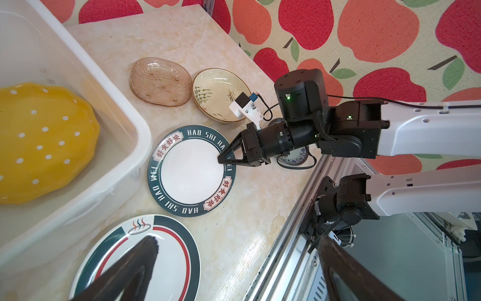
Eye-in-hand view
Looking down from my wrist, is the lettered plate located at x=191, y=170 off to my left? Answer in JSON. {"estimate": true}
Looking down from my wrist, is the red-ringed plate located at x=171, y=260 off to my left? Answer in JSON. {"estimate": true}
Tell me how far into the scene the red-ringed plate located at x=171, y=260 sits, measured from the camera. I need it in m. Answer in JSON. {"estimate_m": 0.305}
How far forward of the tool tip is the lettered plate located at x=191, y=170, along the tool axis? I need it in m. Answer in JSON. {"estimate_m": 0.257}
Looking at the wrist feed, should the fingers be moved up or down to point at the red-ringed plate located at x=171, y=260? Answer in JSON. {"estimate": "down"}
